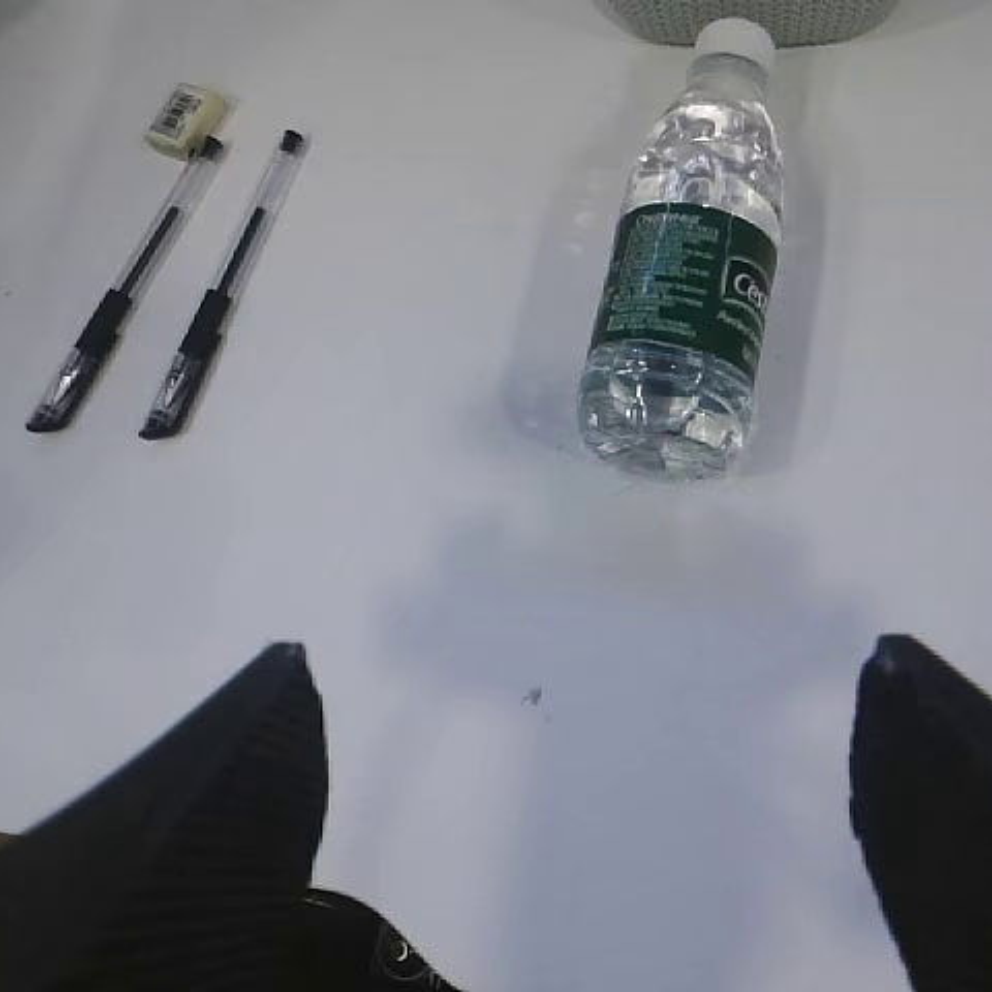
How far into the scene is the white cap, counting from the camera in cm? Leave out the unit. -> 38.9
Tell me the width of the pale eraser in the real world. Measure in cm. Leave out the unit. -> 3.5
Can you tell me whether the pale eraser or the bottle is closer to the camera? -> bottle
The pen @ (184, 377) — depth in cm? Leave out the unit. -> 41.9
